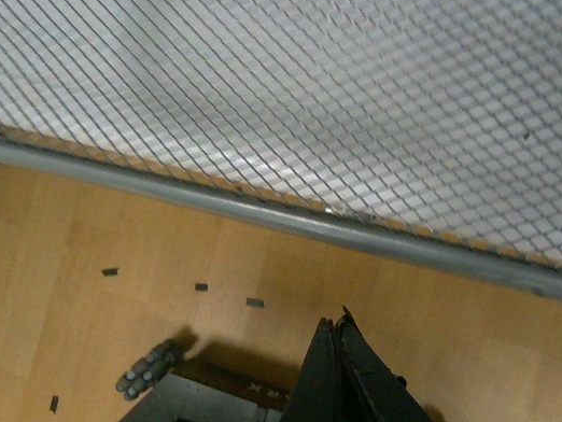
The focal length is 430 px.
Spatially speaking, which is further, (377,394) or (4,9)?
(4,9)

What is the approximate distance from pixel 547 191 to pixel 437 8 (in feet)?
0.28

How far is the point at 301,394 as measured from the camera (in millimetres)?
72

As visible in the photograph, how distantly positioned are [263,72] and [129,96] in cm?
6.5

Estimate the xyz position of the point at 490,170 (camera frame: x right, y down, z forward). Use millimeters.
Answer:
(82, -16, 168)

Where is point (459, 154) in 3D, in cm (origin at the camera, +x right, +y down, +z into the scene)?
(7.1, -2.2, 17.1)

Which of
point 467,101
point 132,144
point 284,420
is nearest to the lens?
point 284,420

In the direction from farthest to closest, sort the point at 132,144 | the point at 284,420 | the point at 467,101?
the point at 132,144 → the point at 467,101 → the point at 284,420

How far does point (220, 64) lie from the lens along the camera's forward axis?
19.4cm

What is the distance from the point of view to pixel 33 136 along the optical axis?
0.21 meters

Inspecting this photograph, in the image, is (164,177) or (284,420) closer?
(284,420)

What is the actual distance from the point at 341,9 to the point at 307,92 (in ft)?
0.12

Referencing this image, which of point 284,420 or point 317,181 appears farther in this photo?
point 317,181

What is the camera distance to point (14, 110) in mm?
212

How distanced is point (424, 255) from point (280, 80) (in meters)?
0.10

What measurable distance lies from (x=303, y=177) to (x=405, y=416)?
5.07 inches

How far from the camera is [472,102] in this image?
6.70 inches

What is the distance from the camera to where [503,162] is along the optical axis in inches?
6.57

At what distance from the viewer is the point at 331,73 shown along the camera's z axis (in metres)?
0.18

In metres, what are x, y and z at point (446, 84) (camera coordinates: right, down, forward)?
(0.066, -0.051, 0.173)

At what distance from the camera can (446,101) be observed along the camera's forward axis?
0.567 feet

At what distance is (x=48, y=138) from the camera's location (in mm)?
210
